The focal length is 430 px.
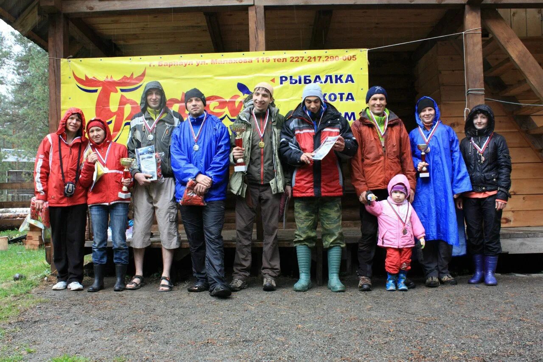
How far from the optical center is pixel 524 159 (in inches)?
288

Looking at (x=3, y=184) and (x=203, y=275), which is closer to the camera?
(x=203, y=275)

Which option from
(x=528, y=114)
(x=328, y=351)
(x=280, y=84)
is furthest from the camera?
(x=528, y=114)

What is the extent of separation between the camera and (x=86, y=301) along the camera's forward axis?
4188 mm

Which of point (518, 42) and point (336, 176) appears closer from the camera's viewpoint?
point (336, 176)

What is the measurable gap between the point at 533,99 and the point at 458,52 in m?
1.50

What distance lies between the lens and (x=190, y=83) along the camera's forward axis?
214 inches

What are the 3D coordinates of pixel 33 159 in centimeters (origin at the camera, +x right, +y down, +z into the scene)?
(-1172, -106, 2117)

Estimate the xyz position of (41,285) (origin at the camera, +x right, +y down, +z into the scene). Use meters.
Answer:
(-2.65, 1.20, 4.95)

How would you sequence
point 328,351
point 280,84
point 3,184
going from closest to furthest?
point 328,351 → point 280,84 → point 3,184

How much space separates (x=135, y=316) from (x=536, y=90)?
5.31 metres

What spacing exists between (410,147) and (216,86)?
8.09 ft

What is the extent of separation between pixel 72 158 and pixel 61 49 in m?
1.67

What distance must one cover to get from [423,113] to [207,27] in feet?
13.0

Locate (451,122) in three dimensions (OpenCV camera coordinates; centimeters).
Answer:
(305, -98, 729)

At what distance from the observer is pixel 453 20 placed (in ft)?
20.9

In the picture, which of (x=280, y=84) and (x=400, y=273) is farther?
(x=280, y=84)

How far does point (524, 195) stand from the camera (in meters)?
7.28

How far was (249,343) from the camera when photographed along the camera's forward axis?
2994mm

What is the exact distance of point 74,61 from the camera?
213 inches

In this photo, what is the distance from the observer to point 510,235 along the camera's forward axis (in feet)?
18.1

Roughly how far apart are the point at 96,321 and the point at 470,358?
2806 millimetres

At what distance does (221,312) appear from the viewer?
3.74 m
